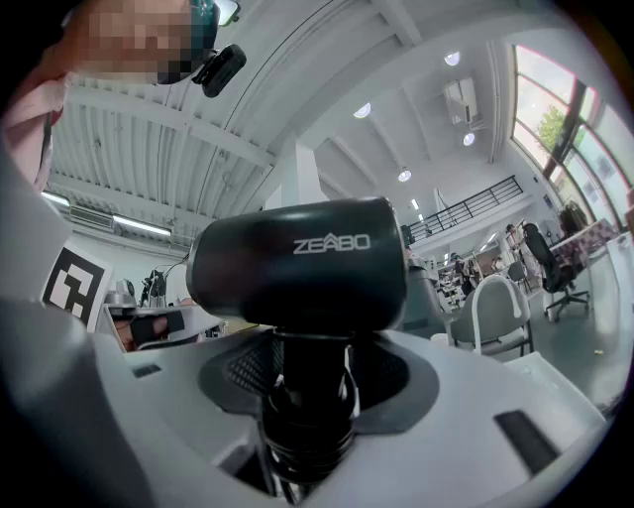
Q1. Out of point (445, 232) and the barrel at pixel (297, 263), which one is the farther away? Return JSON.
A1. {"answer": "point (445, 232)"}

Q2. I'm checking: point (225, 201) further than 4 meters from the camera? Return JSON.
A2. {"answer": false}

